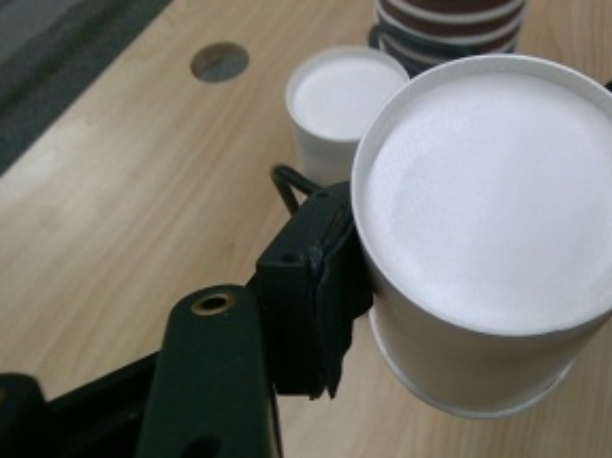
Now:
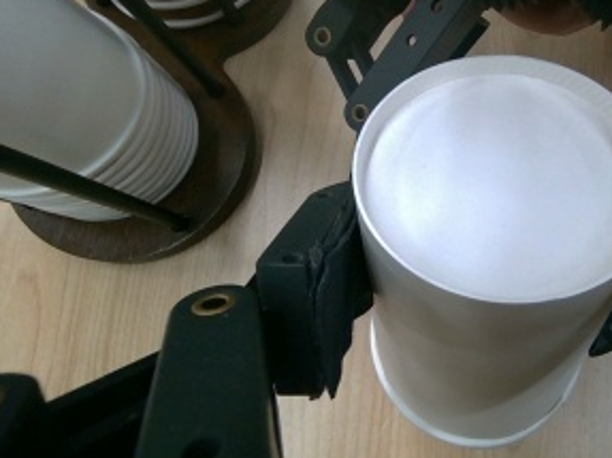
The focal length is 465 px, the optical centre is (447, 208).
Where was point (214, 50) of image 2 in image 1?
hidden
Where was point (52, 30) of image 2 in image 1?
hidden
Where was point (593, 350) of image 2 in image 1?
moved
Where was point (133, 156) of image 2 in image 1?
hidden
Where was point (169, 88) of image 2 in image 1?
hidden
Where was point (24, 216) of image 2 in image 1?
hidden
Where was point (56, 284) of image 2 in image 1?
hidden
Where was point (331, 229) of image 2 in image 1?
on the gripper
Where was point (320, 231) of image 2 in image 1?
on the gripper
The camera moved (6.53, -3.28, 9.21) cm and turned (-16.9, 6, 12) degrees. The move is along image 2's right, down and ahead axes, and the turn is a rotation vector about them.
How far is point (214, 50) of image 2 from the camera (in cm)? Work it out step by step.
Same point in image 1: hidden, so can't triangulate
Estimated depth ≈ 22.4 cm
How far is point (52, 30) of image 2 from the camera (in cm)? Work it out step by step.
Same point in image 1: hidden, so can't triangulate
Estimated depth ≈ 13.5 cm
